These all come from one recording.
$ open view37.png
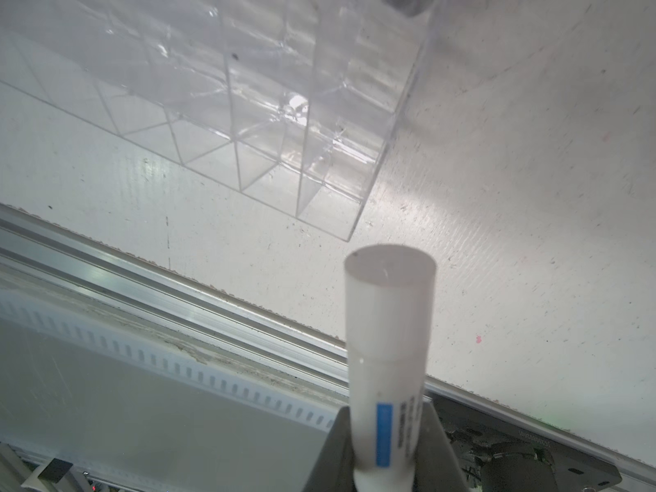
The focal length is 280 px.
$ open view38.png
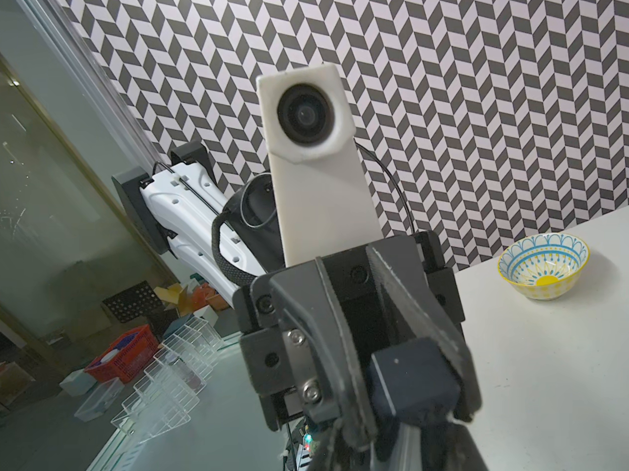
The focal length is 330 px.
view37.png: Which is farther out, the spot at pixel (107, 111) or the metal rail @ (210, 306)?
metal rail @ (210, 306)
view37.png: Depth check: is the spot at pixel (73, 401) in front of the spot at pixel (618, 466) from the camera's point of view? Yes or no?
no
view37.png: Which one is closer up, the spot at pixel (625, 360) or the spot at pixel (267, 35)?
spot at pixel (267, 35)
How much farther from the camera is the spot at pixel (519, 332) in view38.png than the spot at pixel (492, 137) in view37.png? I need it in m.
0.287
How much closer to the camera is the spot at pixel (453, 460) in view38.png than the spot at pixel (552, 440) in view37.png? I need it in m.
0.142
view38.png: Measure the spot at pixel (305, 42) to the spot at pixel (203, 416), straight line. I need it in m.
0.596
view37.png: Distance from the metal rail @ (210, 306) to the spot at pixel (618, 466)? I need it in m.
0.393
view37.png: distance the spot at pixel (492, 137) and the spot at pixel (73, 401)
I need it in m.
0.477
